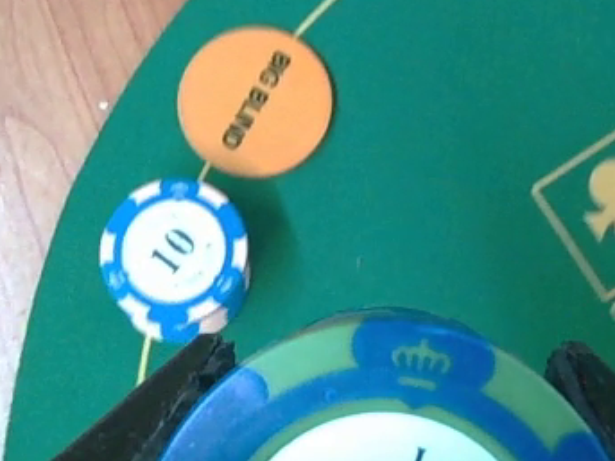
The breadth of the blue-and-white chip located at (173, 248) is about 3.9 cm.
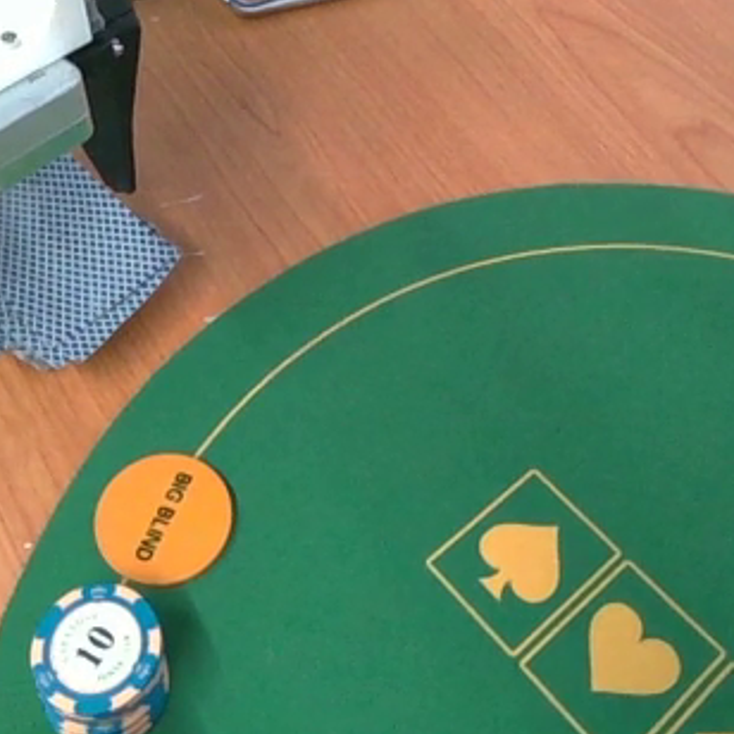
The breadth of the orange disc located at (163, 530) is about 4.8 cm.
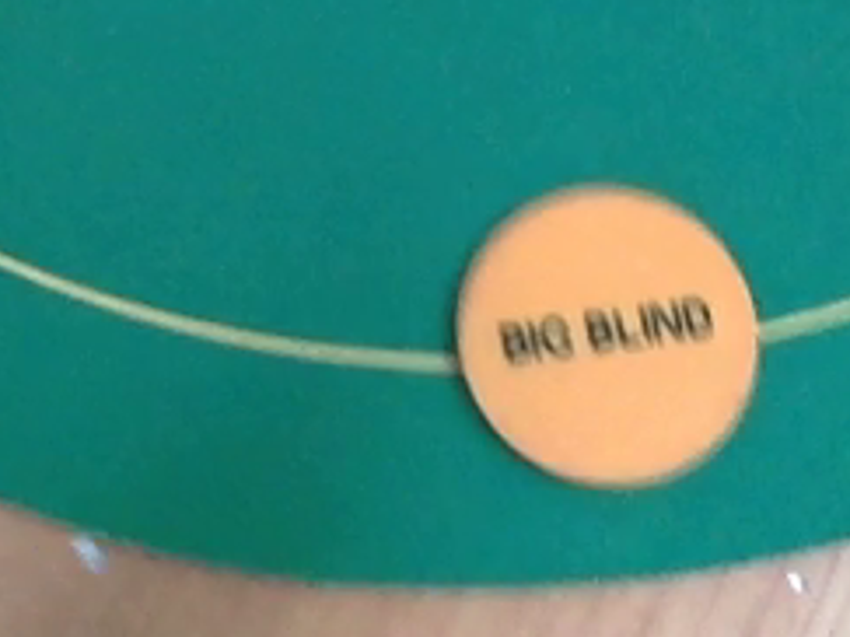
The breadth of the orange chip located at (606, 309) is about 4.9 cm.
